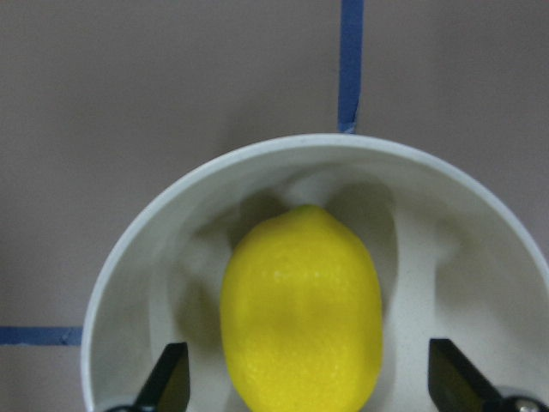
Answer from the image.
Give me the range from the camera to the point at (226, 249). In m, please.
It's about 0.181 m away.
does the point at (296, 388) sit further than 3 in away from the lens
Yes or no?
Yes
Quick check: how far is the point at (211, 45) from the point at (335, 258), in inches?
It comes to 4.4 in.
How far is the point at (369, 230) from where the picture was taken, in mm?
Its depth is about 184 mm.
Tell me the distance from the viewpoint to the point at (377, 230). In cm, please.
It's roughly 18.2 cm from the lens.
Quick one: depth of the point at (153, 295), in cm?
It's 15.3 cm away.
